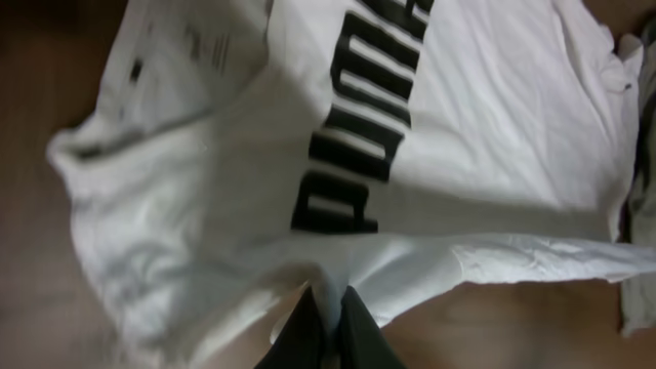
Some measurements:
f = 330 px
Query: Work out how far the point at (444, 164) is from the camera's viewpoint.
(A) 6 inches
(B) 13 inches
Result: B
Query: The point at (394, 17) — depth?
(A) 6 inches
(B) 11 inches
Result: B
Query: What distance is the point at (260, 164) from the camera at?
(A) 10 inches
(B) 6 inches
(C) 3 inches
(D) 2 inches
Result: A
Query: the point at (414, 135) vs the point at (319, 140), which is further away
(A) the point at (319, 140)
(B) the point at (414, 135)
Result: B
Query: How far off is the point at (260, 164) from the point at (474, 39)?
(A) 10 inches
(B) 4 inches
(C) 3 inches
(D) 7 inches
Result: A
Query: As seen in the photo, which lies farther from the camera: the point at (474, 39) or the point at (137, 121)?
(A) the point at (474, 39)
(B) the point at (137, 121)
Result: A
